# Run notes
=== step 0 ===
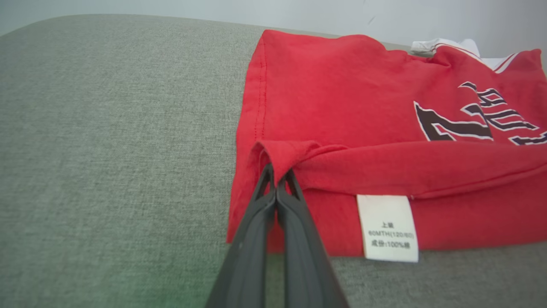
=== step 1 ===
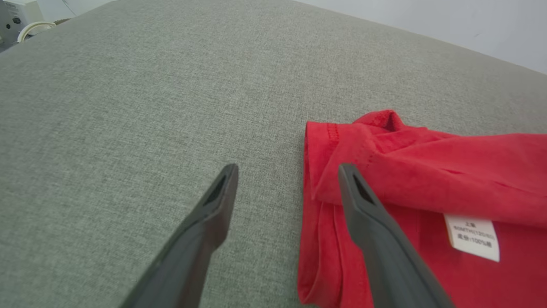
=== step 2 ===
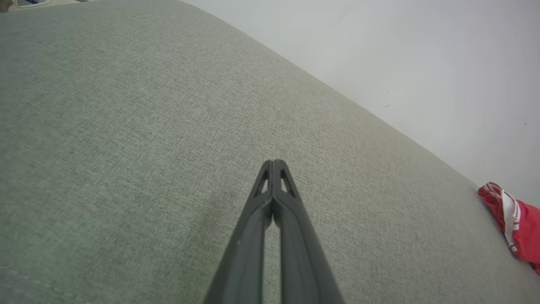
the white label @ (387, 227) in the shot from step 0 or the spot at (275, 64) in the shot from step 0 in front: the white label @ (387, 227) in the shot from step 0
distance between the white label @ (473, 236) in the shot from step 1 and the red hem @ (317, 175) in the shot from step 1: 0.08m
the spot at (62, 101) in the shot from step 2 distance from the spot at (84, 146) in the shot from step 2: 0.04m
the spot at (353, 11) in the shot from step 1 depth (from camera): 0.51m
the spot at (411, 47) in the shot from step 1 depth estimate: 0.28m
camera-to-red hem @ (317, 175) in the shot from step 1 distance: 0.13m
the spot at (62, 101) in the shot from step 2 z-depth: 0.14m
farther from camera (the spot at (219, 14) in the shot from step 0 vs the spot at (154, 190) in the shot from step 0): the spot at (219, 14) in the shot from step 0
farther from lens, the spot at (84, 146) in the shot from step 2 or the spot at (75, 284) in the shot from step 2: the spot at (84, 146) in the shot from step 2
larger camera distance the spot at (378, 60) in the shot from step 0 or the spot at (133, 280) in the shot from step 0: the spot at (378, 60) in the shot from step 0
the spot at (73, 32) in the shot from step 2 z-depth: 0.19m
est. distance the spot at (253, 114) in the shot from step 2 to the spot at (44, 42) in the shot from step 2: 0.20m
